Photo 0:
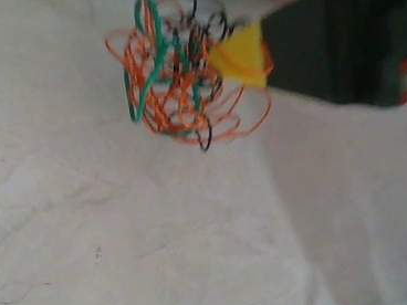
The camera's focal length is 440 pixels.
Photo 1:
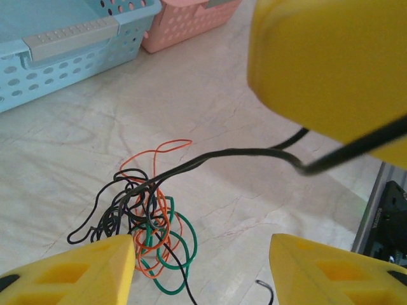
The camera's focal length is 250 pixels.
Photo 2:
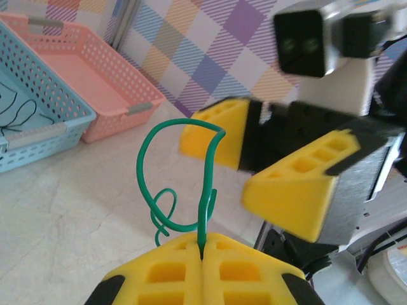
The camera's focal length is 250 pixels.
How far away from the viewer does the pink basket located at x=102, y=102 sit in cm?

About 57.4 centimeters.

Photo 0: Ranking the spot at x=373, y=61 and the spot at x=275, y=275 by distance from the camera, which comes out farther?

The spot at x=275, y=275.

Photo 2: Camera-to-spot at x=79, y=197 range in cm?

About 38.5 centimeters.

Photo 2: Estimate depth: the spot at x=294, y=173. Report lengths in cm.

About 11.2 centimeters.

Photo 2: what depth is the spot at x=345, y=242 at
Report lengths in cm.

About 12.7 centimeters.

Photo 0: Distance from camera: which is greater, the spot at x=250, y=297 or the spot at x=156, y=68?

The spot at x=250, y=297.

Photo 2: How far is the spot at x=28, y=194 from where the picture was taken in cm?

About 34.6 centimeters.

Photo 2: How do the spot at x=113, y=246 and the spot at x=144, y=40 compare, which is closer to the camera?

The spot at x=113, y=246.

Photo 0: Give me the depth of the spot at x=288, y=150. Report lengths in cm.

About 43.3 centimeters.

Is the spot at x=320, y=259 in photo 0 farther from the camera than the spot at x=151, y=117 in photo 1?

Yes.

